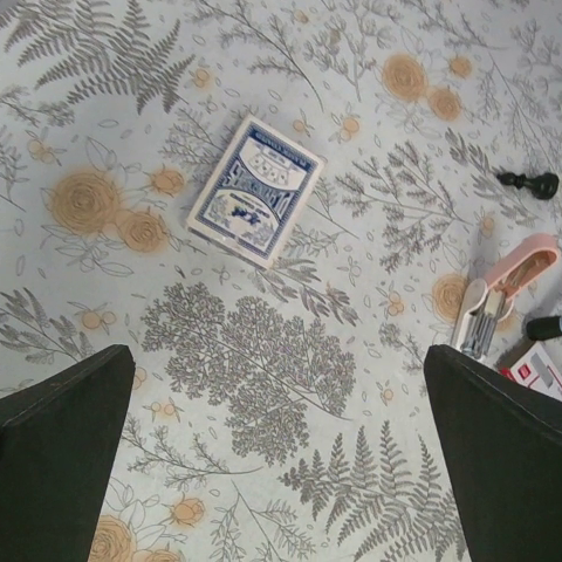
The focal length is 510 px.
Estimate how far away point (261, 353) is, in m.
0.352
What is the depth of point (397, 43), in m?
0.408
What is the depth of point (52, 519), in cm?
9.6
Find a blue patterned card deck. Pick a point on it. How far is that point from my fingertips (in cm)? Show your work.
Where the fingertips would meet: at (281, 349), depth: about 14.9 cm
Blue patterned card deck: at (256, 190), depth: about 34.3 cm
Ahead = object depth - fingertip depth = 34.3 - 14.9 = 19.4 cm
Right of the fingertips: about -2.0 cm
Down from the fingertips: about -8.4 cm
Distance = sqrt(ahead^2 + right^2 + down^2) = sqrt(19.4^2 + (-2.0)^2 + (-8.4)^2) = 21.2 cm
